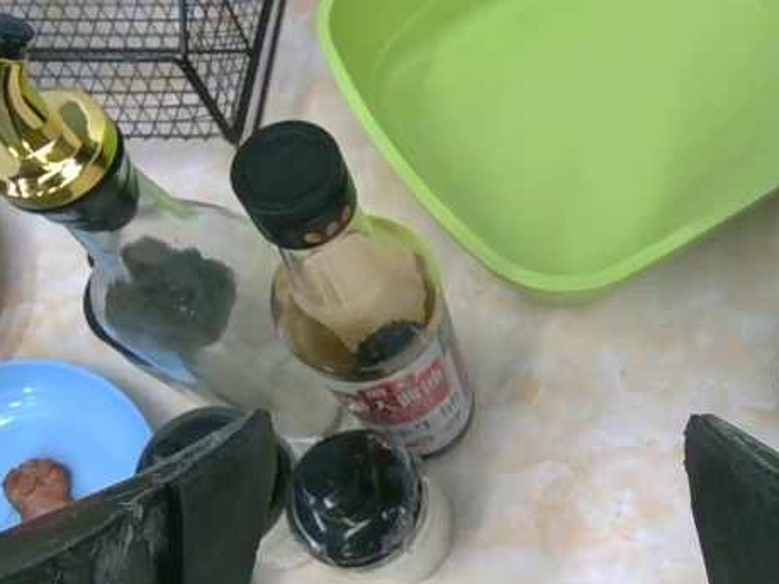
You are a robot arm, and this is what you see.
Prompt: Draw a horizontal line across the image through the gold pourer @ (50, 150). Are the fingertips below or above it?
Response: Below

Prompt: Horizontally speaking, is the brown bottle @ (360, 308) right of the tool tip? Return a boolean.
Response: False

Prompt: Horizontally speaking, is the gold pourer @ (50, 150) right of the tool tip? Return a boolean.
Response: False

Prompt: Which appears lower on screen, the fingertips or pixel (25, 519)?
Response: Pixel (25, 519)

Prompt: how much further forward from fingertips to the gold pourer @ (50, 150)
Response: 3.1 inches

